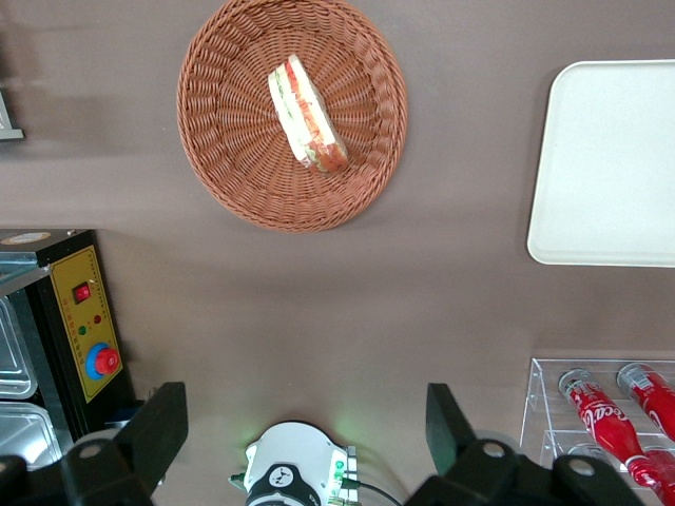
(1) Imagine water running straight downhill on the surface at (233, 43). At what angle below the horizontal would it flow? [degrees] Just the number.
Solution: 48
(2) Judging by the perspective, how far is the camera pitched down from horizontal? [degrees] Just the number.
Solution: 70
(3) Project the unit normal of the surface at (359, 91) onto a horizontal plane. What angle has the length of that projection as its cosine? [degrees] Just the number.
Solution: 89
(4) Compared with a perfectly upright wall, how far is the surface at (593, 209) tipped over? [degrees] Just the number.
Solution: 90
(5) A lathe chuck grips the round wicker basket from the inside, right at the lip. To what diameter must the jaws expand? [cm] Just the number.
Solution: 27
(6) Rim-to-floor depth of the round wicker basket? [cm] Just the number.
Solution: 4
